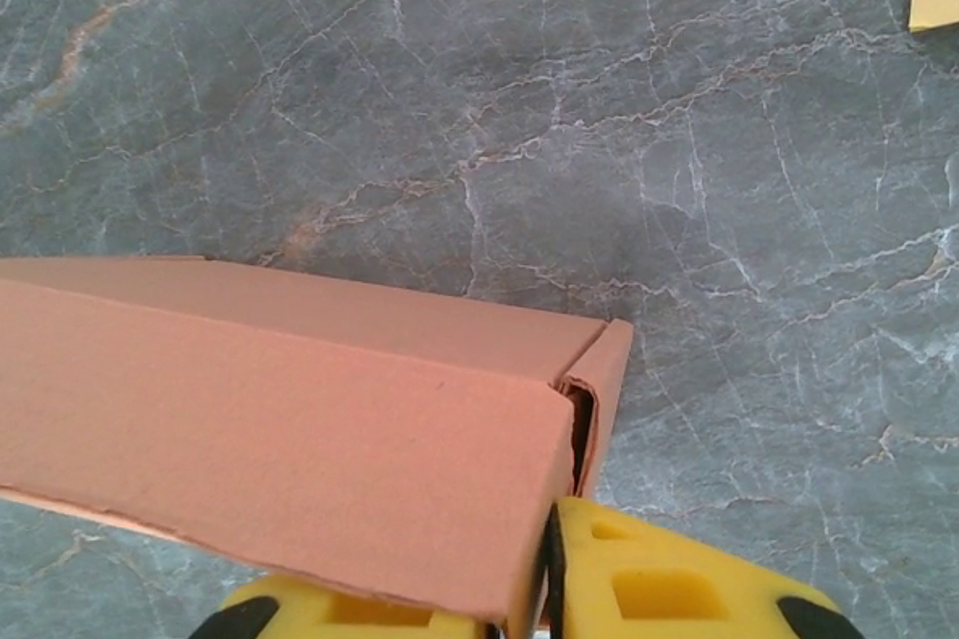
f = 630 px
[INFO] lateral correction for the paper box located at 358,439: left
